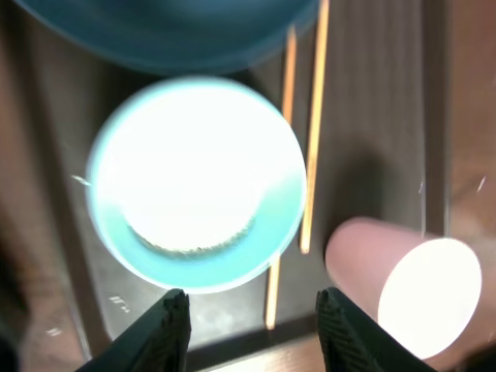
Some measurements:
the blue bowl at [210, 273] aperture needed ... 119 millimetres.
